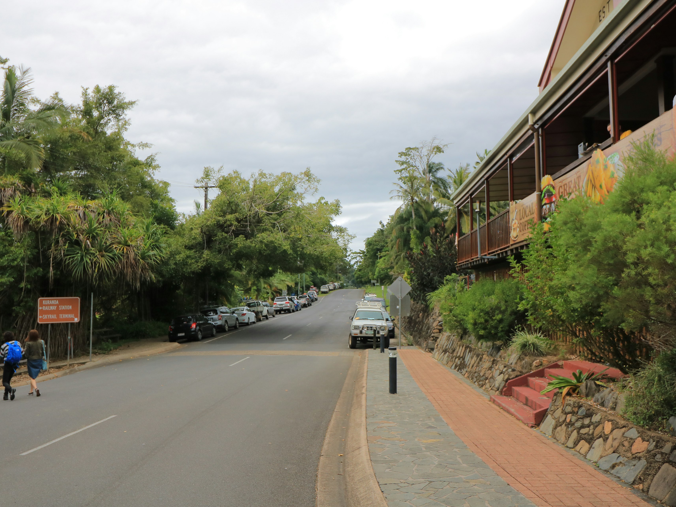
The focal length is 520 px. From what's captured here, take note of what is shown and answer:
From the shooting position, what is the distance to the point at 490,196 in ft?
76.5

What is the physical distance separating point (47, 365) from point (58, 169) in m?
13.5

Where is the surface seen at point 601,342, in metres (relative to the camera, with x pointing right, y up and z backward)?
(3.82, -1.28, -7.51)

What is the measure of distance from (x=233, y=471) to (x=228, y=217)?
78.7 feet

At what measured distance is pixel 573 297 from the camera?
6394mm

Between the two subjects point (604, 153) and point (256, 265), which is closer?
point (604, 153)

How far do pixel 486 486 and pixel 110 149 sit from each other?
1218 inches

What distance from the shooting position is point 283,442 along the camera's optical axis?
25.8 feet

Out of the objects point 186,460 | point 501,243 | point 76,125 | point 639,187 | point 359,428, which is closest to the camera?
point 639,187

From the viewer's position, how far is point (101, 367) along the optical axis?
18526mm

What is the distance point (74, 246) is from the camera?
19.8 meters

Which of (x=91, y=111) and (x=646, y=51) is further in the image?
(x=91, y=111)

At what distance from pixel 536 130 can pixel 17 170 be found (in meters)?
22.4

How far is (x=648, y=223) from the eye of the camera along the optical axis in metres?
4.78

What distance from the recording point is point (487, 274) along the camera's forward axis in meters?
19.8

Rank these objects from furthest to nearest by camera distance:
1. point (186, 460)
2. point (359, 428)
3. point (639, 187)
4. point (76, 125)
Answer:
point (76, 125), point (359, 428), point (186, 460), point (639, 187)

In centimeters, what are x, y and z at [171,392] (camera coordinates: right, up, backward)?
(-390, -325, -1221)

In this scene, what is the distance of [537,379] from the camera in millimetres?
9561

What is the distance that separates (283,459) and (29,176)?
20.6 meters

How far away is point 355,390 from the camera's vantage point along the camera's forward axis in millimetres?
12864

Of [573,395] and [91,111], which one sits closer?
[573,395]

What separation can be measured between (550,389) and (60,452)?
7.16 meters

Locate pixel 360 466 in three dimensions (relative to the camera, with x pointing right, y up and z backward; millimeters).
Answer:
(280, -2634, -6424)
